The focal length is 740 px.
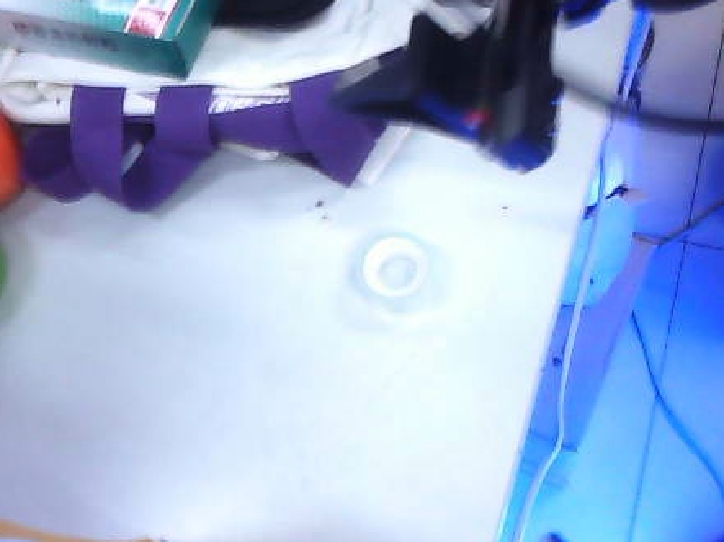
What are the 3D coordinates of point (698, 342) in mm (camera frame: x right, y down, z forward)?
(490, 103, 1114)

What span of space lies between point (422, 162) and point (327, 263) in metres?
0.087

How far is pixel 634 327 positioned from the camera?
114.0cm

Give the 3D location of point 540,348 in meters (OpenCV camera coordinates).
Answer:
(0.095, 0.041, 0.405)

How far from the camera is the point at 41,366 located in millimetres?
465

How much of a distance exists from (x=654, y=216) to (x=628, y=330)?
19.5 centimetres

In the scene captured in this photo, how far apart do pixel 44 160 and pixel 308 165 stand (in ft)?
0.570

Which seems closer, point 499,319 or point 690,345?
point 499,319

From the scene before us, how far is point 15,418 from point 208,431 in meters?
0.129

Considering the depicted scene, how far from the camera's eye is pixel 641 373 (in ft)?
3.655

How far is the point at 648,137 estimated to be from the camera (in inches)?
49.20

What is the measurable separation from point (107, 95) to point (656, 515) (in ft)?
3.041

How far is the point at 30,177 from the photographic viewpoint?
1.585ft

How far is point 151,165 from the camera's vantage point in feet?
1.543

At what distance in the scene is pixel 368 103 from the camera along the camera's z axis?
0.268 metres

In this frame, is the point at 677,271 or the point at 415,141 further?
the point at 677,271

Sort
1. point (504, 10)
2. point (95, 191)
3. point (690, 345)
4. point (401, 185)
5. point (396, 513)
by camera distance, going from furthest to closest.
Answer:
point (690, 345) > point (95, 191) > point (401, 185) > point (396, 513) > point (504, 10)

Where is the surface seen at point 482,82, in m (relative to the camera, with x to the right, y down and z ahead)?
(0.037, -0.057, 0.226)

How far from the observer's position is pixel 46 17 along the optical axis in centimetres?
42.6

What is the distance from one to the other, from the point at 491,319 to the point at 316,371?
0.337ft

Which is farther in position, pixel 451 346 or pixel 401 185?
pixel 401 185

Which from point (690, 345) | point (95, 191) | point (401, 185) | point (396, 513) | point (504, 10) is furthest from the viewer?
point (690, 345)

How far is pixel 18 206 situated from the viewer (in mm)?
517
